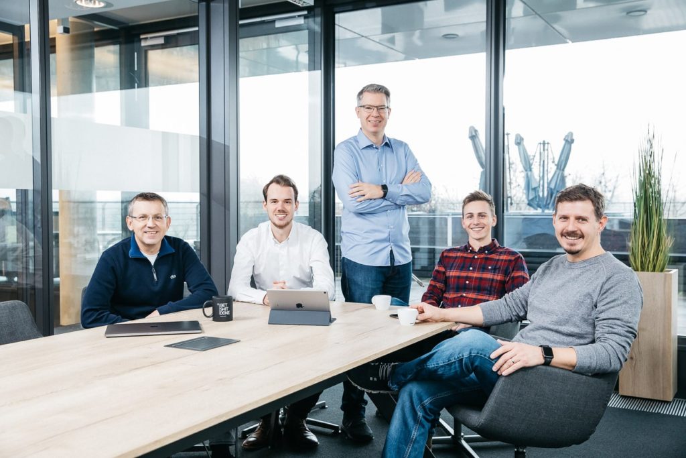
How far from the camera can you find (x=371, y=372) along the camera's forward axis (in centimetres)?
248

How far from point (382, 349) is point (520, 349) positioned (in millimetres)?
441

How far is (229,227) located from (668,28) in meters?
3.22

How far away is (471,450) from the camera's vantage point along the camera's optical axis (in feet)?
10.1

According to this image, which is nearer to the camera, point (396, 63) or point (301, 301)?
point (301, 301)

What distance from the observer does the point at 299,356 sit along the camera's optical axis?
2.05m

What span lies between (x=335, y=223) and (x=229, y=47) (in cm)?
166

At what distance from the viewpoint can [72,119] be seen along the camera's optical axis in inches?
148

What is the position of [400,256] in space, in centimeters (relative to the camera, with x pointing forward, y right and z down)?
(377, 33, 16)

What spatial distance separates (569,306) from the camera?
2365mm

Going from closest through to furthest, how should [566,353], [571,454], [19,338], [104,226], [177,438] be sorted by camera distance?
1. [177,438]
2. [566,353]
3. [19,338]
4. [571,454]
5. [104,226]

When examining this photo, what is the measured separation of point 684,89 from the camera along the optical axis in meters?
4.27

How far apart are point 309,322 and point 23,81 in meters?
2.13

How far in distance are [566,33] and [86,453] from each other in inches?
168

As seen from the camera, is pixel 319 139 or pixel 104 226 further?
pixel 319 139

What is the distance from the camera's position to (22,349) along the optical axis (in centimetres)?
216

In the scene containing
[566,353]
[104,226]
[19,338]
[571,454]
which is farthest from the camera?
[104,226]

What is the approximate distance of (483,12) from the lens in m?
4.83

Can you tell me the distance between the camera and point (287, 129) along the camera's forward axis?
17.2ft

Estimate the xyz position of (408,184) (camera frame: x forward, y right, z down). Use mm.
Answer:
(3723, 367, -252)

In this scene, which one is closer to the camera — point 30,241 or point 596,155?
point 30,241

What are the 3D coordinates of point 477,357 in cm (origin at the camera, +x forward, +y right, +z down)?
(217, 44, 42)

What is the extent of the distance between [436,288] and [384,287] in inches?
16.3
